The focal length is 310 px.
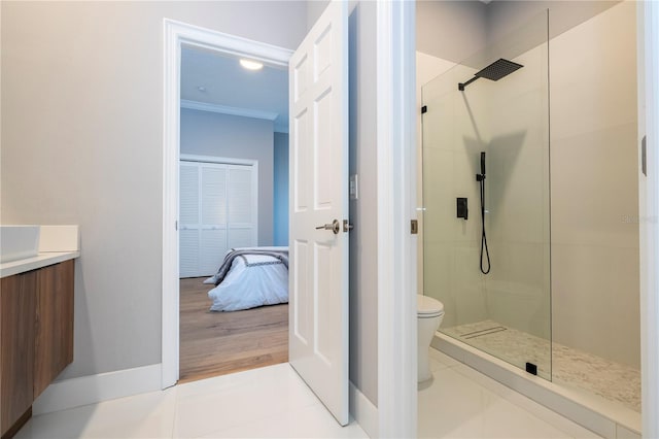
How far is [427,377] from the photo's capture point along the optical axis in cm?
179

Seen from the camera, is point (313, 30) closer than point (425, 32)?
Yes

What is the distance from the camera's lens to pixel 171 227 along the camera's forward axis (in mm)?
1758

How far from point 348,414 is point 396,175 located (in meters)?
1.13

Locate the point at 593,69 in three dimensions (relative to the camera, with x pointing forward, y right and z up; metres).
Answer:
(2.04, 1.76, 1.00)

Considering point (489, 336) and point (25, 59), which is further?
point (489, 336)

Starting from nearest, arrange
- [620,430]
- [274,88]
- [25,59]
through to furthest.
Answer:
[620,430] → [25,59] → [274,88]

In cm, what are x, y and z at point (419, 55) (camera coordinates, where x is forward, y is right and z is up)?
(233, 69, 125)

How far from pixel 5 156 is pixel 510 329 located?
3.21 metres

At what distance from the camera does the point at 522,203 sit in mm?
2311

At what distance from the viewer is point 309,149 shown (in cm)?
174

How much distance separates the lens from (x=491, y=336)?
2.22m

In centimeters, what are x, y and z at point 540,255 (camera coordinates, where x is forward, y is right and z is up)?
(219, 150, -25)

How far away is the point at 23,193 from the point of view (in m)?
1.50

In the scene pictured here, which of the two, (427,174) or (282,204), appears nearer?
(427,174)

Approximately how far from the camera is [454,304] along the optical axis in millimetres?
2426

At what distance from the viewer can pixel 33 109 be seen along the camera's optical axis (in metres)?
1.52

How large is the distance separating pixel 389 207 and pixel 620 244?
1.74 m

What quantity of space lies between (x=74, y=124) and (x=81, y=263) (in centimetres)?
72

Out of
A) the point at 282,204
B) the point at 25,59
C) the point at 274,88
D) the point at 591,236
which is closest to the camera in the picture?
the point at 25,59

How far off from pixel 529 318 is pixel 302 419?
1.73 m

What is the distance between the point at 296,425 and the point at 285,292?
210cm

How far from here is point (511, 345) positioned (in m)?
2.04
